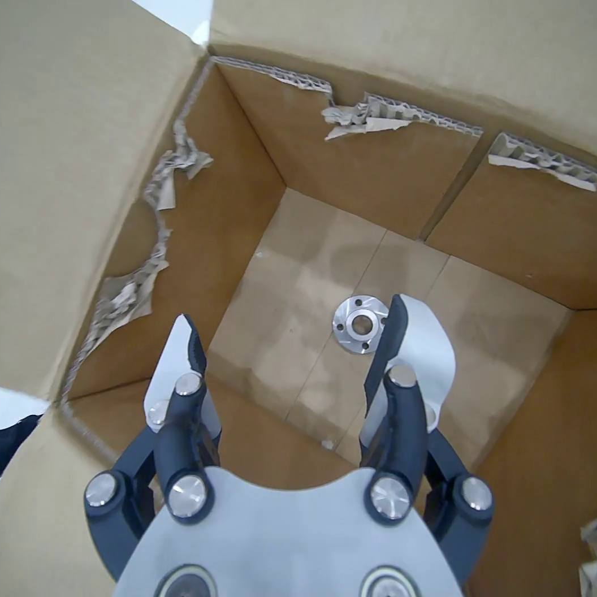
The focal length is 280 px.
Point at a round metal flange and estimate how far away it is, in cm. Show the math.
Position in the image: (359, 318)
Opposite edges: (349, 350), (367, 295)
Span in the image = sqrt((367 - 349)**2 + (350 - 295)**2) = 58 px
Real span ~ 5.6 cm
Depth = focal length * real span / span in the image = 280 * 5.6 / 58 = 27.0 cm
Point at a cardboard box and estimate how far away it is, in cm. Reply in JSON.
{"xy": [68, 102], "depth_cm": 12.0}
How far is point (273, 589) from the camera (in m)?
0.046
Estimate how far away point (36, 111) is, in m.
0.115
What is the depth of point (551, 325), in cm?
23.1
